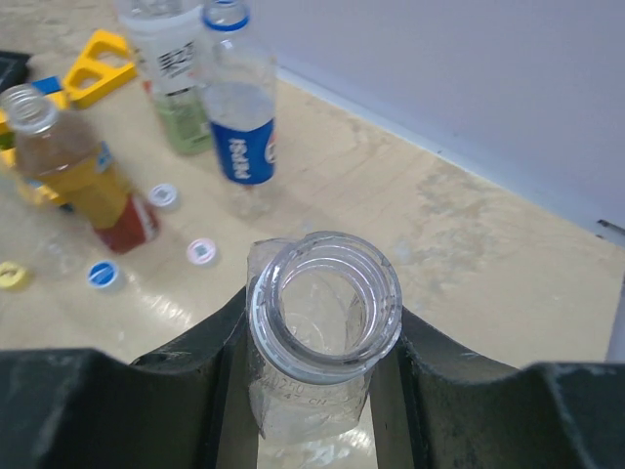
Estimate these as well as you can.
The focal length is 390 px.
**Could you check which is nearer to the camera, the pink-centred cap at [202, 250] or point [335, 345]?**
Point [335, 345].

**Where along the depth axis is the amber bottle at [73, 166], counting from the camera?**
About 283mm.

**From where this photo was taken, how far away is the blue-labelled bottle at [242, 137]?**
About 314mm.

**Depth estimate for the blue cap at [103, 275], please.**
About 375mm.

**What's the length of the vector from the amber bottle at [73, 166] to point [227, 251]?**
About 167mm.

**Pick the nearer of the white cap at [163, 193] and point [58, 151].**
Point [58, 151].

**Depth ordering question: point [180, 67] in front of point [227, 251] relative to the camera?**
Yes.

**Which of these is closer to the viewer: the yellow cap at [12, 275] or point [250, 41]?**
Point [250, 41].

